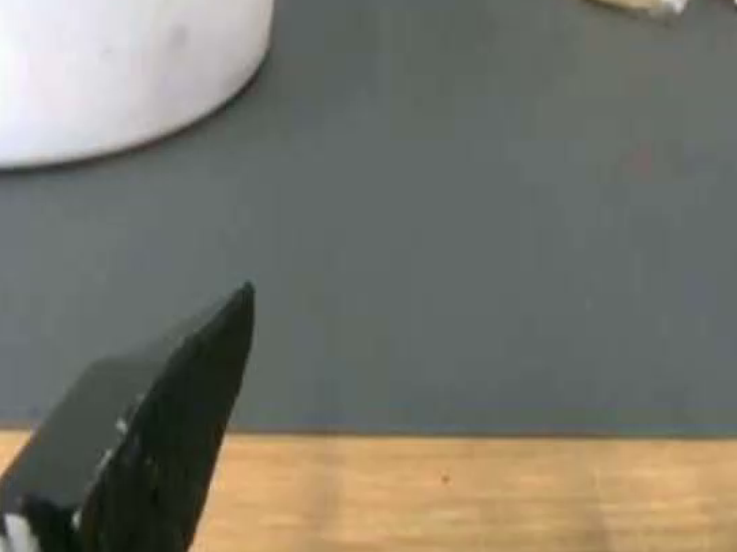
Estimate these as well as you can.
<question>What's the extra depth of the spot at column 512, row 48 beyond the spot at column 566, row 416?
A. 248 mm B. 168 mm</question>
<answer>B</answer>
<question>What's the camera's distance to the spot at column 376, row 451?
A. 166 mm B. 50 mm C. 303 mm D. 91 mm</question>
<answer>A</answer>
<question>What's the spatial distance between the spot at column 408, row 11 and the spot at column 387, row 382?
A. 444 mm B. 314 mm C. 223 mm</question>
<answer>C</answer>
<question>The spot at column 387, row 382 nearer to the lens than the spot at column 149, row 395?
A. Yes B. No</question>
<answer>B</answer>
